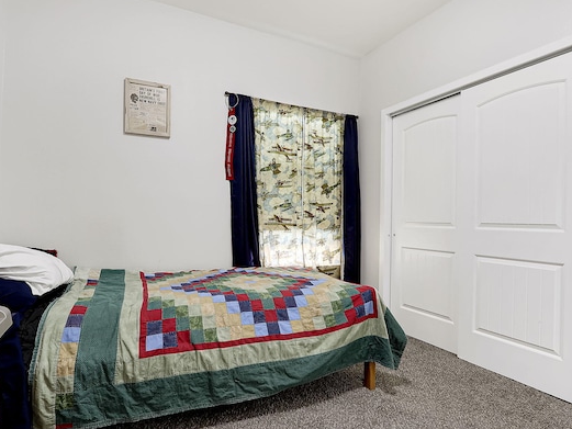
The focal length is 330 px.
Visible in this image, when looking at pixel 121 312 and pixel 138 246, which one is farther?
pixel 138 246

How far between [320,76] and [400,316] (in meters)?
2.49

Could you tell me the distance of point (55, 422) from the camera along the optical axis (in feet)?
4.01

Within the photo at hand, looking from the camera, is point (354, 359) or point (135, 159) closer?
point (354, 359)

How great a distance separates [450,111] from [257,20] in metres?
1.82

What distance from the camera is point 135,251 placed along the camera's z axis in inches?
103

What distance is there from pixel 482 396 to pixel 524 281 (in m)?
0.77

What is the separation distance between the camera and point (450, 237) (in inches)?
107

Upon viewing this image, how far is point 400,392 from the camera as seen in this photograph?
6.46 ft

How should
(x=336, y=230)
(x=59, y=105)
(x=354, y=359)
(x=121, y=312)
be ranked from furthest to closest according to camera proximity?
(x=336, y=230) > (x=59, y=105) > (x=354, y=359) > (x=121, y=312)

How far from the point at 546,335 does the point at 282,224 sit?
205 centimetres

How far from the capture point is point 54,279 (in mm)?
1647

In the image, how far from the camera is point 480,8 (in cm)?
255

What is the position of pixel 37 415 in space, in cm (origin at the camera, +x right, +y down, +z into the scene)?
(-95, 76, 120)

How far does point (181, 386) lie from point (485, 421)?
1.50m

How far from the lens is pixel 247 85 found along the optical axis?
3.08 metres

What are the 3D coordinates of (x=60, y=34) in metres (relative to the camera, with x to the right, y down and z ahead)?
(-1.67, -1.33, 2.40)

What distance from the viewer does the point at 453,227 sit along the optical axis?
2.70 m

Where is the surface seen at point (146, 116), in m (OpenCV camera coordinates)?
(-1.13, -0.79, 2.65)

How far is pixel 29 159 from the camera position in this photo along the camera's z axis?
2.29m

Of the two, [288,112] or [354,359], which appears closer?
[354,359]

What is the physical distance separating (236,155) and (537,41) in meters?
2.23

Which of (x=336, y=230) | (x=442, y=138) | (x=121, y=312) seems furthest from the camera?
(x=336, y=230)
